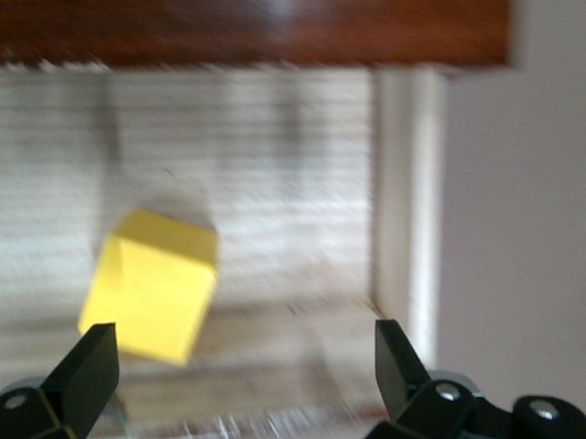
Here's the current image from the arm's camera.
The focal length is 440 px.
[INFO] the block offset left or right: 4 cm to the left.
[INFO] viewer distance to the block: 19 cm.
